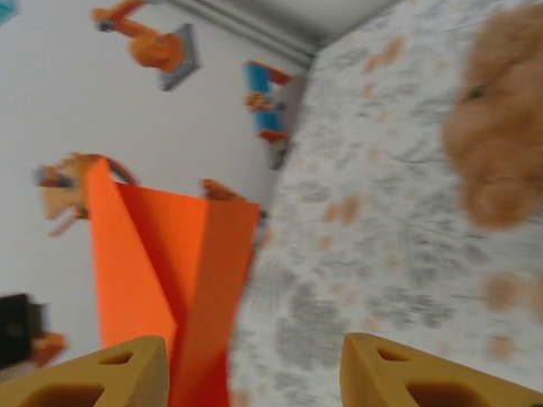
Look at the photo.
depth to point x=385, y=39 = 22.7in
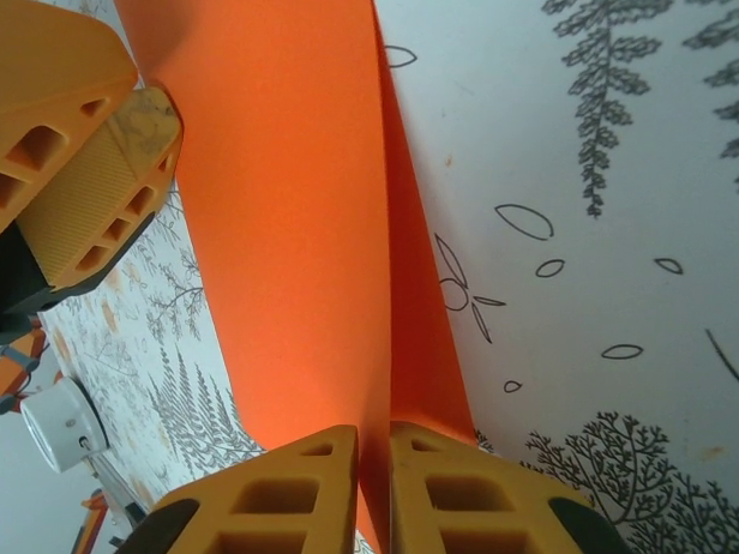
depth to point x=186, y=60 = 4.8in
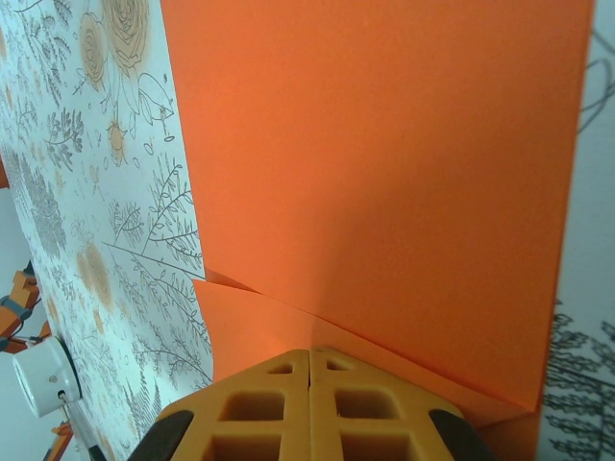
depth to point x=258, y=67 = 3.3in
